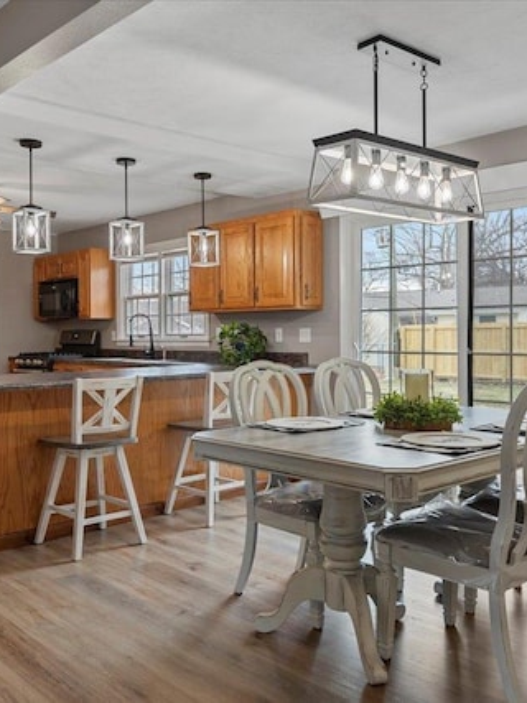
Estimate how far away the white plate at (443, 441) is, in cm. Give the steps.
Endpoints: (399, 437), (500, 442)
Actual span: about 34.3 cm
Apparent span = sqrt((500 - 399)^2 + (442 - 437)^2) = 101 px
Focal length: about 710 px
Distance from the camera = focal length * actual span / apparent span = 710 * 34.3 / 101 = 241.1 cm
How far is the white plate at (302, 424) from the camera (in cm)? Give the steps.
Endpoints: (257, 424), (346, 424)
Actual span: about 35.7 cm
Apparent span = 346 - 257 = 89 px
Distance from the camera = focal length * actual span / apparent span = 710 * 35.7 / 89 = 284.8 cm
